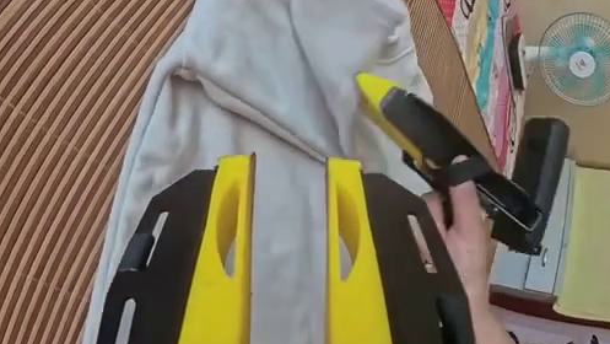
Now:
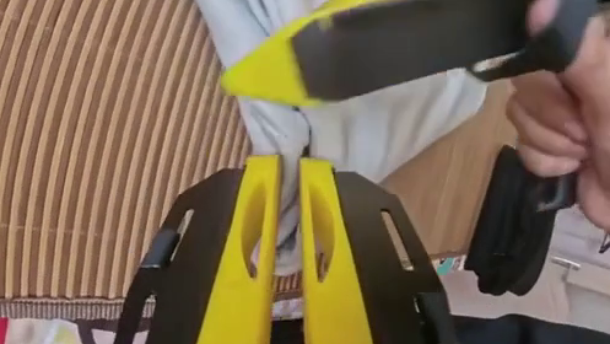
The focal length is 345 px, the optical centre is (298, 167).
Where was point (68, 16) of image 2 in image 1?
[10, 244]
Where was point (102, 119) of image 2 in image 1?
[32, 325]
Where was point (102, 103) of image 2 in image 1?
[32, 313]
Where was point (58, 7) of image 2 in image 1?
[2, 236]
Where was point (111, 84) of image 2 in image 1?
[40, 300]
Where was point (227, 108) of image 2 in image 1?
hidden
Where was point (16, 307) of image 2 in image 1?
out of view
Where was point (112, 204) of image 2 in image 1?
out of view
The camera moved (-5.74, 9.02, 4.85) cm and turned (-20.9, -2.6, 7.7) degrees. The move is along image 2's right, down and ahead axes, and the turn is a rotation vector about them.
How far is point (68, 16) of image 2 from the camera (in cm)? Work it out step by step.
Match in image 1: (10, 244)
Lens distortion: too large to triangulate
Estimated depth ≈ 15.7 cm
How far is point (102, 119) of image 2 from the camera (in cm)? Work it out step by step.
Match in image 1: (32, 325)
Lens distortion: too large to triangulate
Estimated depth ≈ 18.7 cm
